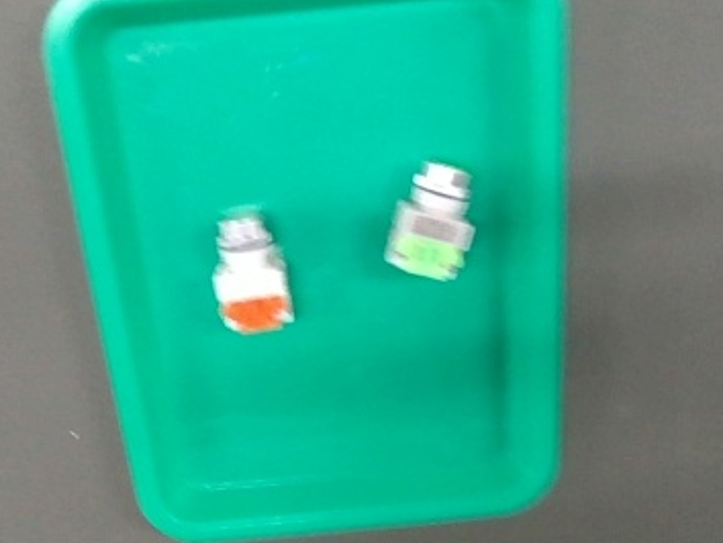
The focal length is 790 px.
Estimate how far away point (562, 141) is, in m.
0.42
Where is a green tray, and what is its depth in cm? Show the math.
Pixel: (282, 86)
Endpoints: (89, 266), (564, 222)
Apparent span = sqrt((564 - 89)**2 + (266 - 222)**2) = 477 px
Actual span ~ 26.4 cm
Depth = focal length * actual span / apparent span = 790 * 26.4 / 477 = 43.7 cm
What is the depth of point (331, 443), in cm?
51.3
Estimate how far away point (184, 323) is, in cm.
47.8
